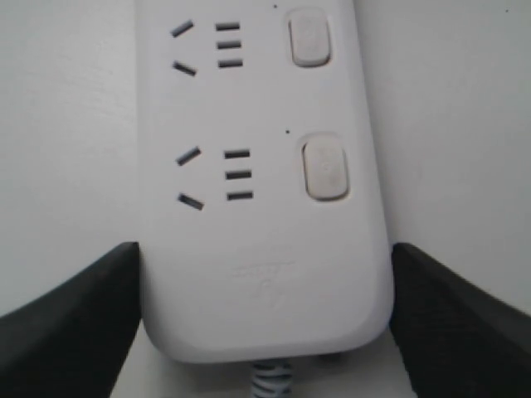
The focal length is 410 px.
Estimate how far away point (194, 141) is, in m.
0.114
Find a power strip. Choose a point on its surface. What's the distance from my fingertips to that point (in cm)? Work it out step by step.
Where the fingertips would meet: at (269, 289), depth ≈ 12.0 cm
Power strip: at (261, 207), depth ≈ 11.0 cm
Forward = object depth - fingertip depth = 11.0 - 12.0 = -1.0 cm
Right of the fingertips ≈ -0.2 cm
Down from the fingertips ≈ -2.5 cm
Total distance = √(forward² + right² + down²) = √((-1.0)² + (-0.2)² + (-2.5)²) = 2.7 cm
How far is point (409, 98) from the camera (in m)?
0.152
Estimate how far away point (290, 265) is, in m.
0.108
